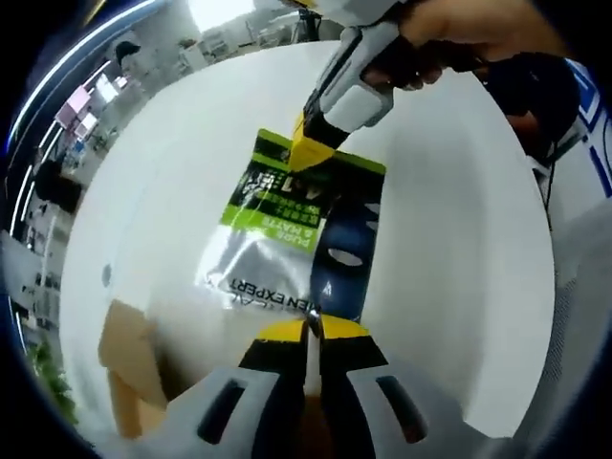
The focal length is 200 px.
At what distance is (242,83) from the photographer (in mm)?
313

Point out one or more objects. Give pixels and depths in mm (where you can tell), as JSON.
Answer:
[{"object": "box", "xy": [123, 377]}, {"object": "white table", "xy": [449, 210], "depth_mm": 146}]

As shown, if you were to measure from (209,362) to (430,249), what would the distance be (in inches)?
8.06

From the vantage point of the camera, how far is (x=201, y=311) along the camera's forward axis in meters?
0.147

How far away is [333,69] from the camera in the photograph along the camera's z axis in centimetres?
10.4

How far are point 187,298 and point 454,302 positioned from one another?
22.6 cm

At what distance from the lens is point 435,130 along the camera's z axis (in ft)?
0.608

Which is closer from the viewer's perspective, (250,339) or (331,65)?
(331,65)

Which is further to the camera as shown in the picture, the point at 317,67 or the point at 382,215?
the point at 317,67

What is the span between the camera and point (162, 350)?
0.440 ft

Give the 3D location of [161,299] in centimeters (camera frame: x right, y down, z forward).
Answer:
(-15.9, 7.5, 15.7)

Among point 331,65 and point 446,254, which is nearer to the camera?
point 331,65

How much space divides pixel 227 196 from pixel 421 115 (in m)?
0.248

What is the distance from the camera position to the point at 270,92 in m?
0.269

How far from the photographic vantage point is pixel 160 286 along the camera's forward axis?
163 millimetres

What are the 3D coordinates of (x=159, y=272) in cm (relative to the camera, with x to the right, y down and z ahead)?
(-16.9, 4.8, 17.0)

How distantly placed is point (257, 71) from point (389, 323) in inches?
19.34

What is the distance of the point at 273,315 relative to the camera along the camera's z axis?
136 mm
